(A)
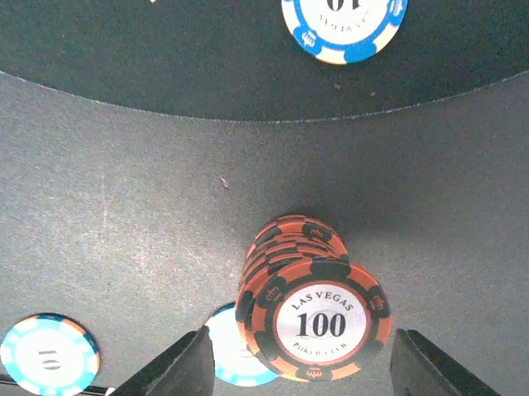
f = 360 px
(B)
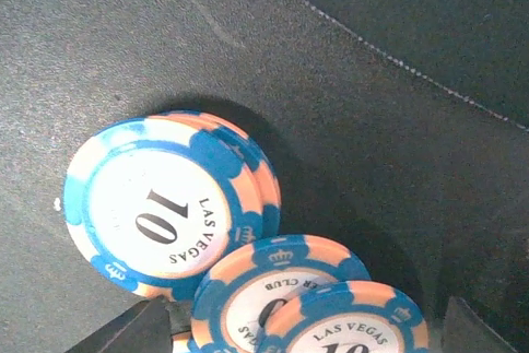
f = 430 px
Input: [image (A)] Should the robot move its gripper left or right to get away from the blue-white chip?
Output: Left
